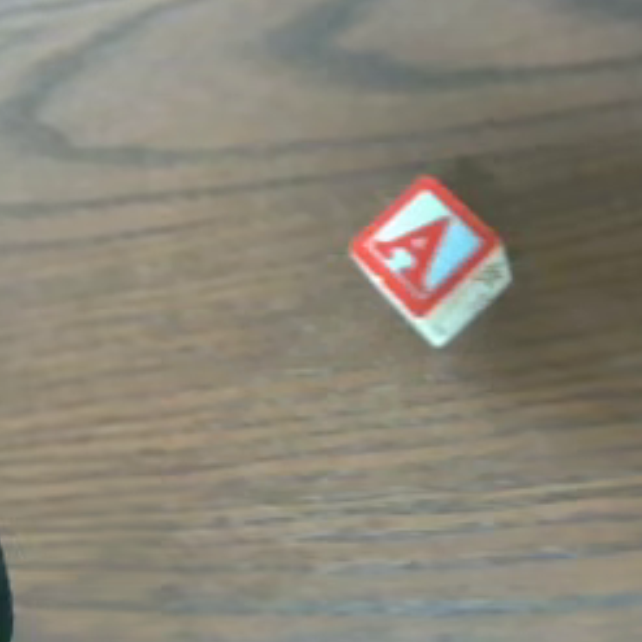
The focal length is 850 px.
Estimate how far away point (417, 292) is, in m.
0.22
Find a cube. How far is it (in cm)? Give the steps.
Position in the image: (427, 253)
Edge pixels: (391, 302), (478, 215)
Size in the image = sqrt((478 - 391)^2 + (302 - 215)^2) = 123 px
Physical size ≈ 3.2 cm
Distance = focal length * physical size / size in the image = 850 * 3.2 / 123 = 22.1 cm
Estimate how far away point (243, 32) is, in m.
0.30
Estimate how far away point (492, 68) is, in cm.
26.7
